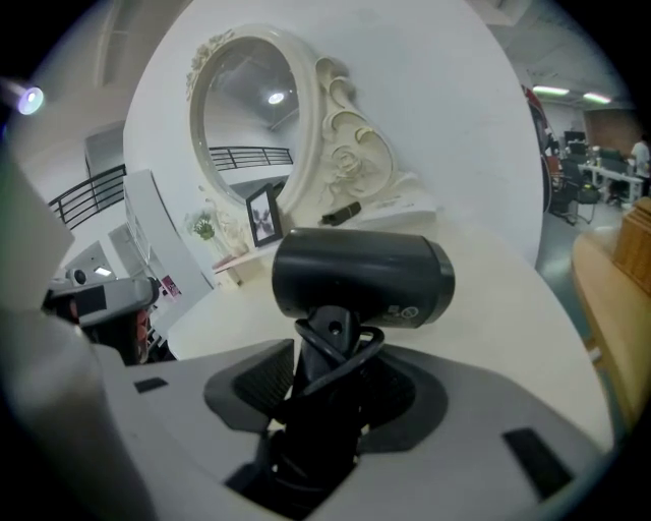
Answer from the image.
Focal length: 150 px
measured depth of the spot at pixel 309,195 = 0.345 m
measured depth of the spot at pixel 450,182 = 0.234 m
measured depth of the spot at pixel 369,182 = 0.276 m
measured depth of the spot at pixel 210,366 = 0.052 m
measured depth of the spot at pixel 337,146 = 0.260 m
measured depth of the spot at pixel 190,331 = 0.357 m
